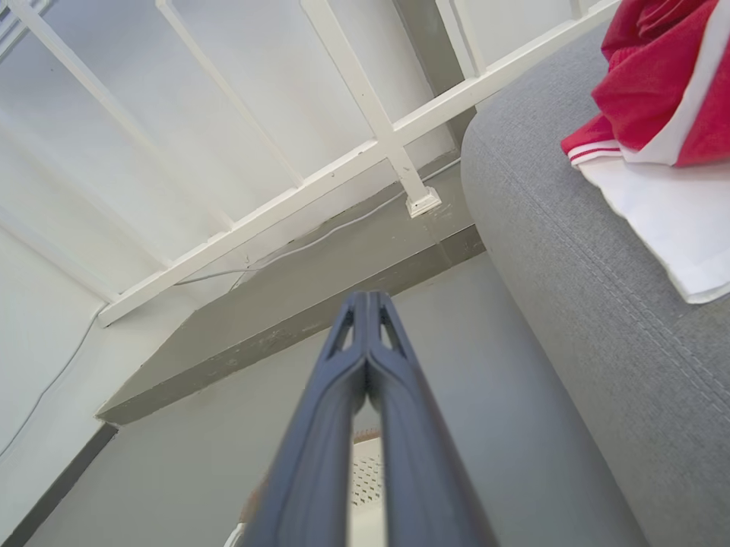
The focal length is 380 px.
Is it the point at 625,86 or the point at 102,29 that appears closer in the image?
the point at 625,86

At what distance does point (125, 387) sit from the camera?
0.988 metres

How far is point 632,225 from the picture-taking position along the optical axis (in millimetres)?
212

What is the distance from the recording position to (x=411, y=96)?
36.94 inches

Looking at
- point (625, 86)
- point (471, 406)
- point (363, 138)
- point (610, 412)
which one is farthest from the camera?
point (363, 138)

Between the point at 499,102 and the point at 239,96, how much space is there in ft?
1.562

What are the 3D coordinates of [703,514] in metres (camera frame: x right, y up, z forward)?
(0.166, -0.119, 0.178)

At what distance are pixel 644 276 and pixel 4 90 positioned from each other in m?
1.194

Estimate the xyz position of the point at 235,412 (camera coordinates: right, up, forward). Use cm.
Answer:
(-28.6, -30.8, 80.7)

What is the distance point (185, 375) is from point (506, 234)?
0.844 m

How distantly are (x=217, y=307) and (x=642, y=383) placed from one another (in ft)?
3.316

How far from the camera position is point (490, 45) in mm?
725

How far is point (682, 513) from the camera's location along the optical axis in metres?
0.192

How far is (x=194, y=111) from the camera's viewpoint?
0.894 meters

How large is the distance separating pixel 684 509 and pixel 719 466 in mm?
43

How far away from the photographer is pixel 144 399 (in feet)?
3.092

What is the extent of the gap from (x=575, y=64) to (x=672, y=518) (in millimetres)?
373

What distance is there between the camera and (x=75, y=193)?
0.850 meters

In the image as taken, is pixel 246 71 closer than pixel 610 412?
No

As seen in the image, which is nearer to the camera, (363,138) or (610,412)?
(610,412)

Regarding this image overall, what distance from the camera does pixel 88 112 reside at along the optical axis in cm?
85.1

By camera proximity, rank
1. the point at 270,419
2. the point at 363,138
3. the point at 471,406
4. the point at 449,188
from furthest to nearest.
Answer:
the point at 363,138 > the point at 449,188 > the point at 270,419 > the point at 471,406

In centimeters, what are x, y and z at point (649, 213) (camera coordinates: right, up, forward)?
(16.0, 3.4, 20.9)
